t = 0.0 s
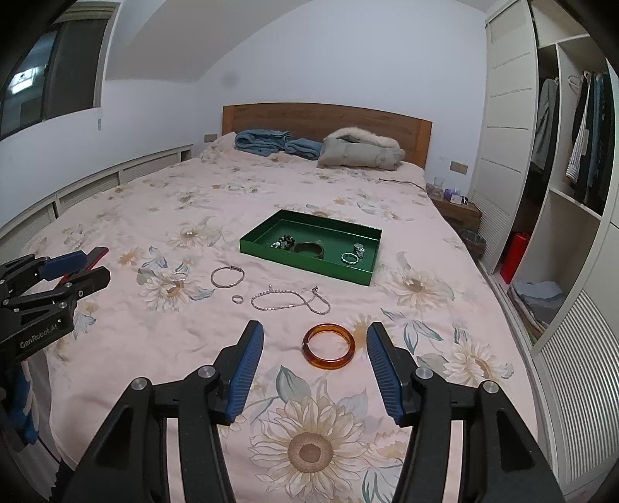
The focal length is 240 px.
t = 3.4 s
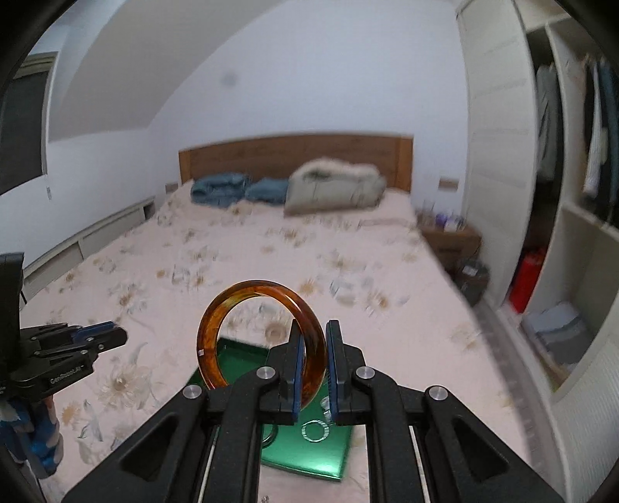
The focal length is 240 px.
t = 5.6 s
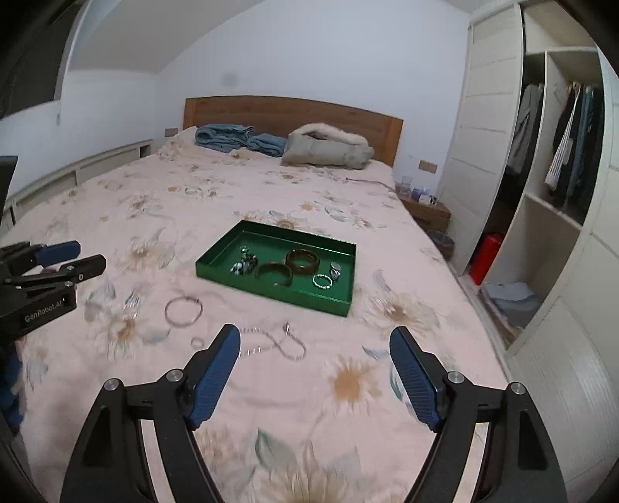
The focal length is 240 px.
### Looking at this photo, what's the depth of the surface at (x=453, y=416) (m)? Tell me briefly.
Maybe 0.05 meters.

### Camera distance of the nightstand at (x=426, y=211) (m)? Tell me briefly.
1.57 meters.

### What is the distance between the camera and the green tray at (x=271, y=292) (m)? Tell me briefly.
Roughly 0.41 meters from the viewpoint.

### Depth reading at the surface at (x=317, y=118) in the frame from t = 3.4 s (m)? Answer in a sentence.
That's 1.47 meters.

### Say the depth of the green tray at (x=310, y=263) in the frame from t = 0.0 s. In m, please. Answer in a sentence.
The green tray at (x=310, y=263) in the frame from t = 0.0 s sits about 0.48 meters away.

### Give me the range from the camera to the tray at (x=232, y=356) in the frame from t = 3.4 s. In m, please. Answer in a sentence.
It's roughly 0.45 meters from the lens.

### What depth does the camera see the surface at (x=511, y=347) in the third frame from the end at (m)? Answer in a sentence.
I'd estimate 0.32 meters.

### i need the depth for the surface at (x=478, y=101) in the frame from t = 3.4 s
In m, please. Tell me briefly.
Approximately 1.08 meters.

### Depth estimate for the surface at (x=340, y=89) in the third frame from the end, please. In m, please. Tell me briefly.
Close to 1.58 meters.

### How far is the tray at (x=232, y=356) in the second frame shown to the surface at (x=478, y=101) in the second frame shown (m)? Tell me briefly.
~1.98 meters

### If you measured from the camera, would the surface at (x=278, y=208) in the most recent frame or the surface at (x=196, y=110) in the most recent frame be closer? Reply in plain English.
Should be the surface at (x=278, y=208) in the most recent frame.

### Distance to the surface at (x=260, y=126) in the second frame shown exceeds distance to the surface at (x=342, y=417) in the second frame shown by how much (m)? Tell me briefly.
Looks like 1.47 meters.

